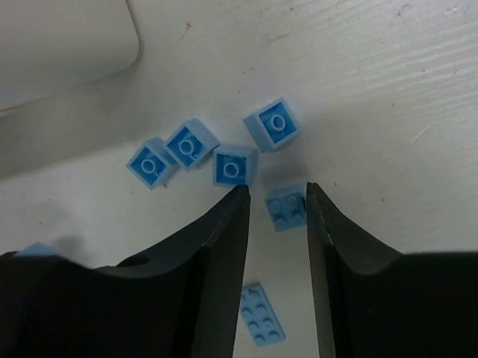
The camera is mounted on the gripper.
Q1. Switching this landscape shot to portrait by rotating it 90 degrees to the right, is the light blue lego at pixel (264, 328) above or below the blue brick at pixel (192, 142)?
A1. Below.

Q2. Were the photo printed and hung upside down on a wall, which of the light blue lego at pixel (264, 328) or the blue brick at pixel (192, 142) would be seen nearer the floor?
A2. The blue brick.

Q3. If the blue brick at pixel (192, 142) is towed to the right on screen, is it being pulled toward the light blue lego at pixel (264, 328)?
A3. Yes.

